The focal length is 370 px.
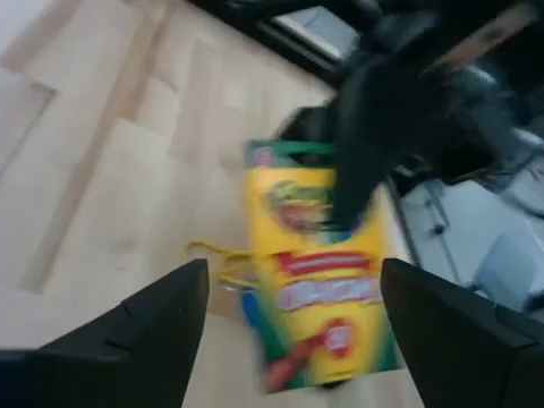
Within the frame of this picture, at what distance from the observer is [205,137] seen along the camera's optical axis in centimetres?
33.5

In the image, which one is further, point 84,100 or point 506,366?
point 84,100

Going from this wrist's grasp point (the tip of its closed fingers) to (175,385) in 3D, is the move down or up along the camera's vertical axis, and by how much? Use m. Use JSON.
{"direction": "down", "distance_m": 0.019}

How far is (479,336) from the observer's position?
67mm

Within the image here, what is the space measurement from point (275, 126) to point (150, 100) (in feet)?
0.49

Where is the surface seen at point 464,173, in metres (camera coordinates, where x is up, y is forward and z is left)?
(0.019, 0.230, -0.119)

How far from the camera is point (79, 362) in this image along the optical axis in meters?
0.04

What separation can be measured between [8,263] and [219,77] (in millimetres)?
300

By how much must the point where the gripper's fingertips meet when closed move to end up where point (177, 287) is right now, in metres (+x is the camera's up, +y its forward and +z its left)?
(0.002, -0.027, 0.029)

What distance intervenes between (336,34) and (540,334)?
878 mm

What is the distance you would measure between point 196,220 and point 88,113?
0.376 feet

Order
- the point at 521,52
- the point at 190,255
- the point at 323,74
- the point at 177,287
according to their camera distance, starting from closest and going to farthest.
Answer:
the point at 177,287 → the point at 521,52 → the point at 190,255 → the point at 323,74

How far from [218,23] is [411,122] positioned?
16.12 inches

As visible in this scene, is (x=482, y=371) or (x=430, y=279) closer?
(x=482, y=371)

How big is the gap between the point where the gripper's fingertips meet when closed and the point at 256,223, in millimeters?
50

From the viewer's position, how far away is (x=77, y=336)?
60 mm

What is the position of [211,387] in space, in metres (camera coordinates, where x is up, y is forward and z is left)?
(-0.102, 0.201, 0.034)

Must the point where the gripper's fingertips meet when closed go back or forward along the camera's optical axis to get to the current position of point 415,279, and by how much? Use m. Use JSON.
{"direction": "back", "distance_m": 0.019}

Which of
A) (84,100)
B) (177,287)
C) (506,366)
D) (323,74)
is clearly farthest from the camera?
(323,74)

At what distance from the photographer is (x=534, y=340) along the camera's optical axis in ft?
0.20

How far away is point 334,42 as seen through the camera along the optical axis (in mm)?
792

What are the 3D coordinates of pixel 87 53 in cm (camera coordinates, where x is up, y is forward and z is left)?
(13.0, 31.3, 16.0)

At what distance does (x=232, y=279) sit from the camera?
254 mm

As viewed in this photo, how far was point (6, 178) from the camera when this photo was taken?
0.679 ft

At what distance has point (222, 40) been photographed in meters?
0.48

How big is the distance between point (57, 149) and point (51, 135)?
0.039 feet

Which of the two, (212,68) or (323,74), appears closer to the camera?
(212,68)
